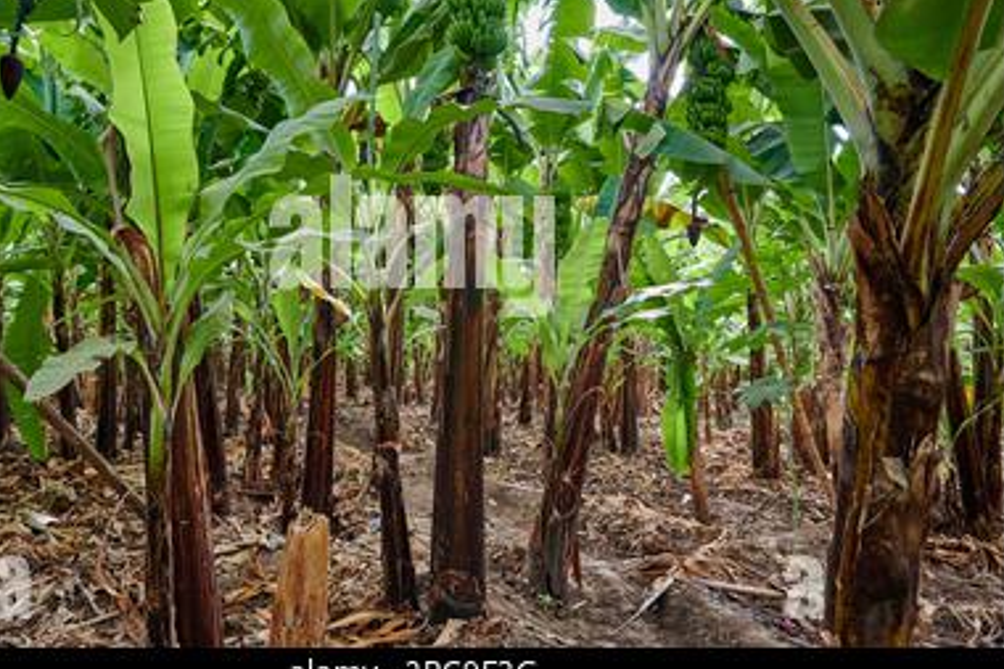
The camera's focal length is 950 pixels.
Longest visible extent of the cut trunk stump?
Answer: About 48 cm.
